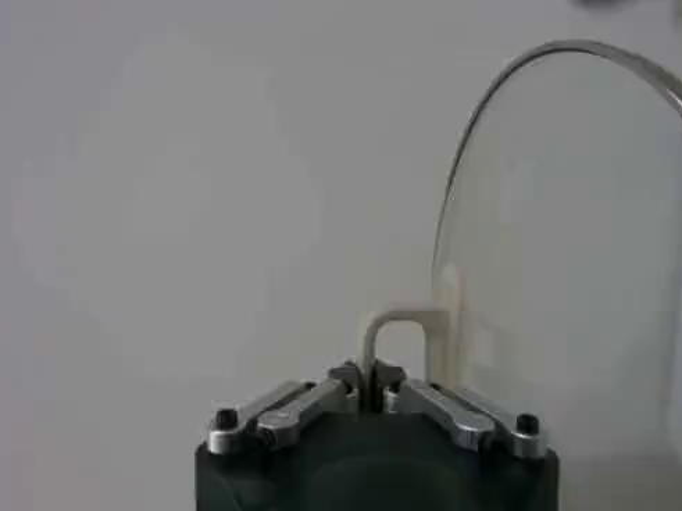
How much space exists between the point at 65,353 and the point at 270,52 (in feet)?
1.404

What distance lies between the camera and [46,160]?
0.500 meters

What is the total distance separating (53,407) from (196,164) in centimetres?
36.0

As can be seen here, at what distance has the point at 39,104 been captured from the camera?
0.488m

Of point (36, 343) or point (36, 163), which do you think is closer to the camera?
point (36, 163)

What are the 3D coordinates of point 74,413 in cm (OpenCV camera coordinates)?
(-33.4, 19.7, 57.0)

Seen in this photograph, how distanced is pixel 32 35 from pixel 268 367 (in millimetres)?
437

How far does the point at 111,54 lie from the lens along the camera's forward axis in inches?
18.70

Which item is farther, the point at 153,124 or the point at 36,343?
the point at 36,343

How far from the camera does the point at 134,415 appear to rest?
0.568m

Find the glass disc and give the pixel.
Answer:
(568, 264)

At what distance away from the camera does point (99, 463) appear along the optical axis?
583 millimetres

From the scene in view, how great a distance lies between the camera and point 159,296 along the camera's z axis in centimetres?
53.5

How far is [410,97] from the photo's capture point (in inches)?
18.90

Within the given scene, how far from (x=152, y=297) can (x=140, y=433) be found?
18.1cm

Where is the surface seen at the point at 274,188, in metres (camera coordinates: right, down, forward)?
(-0.073, -0.074, 0.504)

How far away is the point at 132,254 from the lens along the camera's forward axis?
0.523m
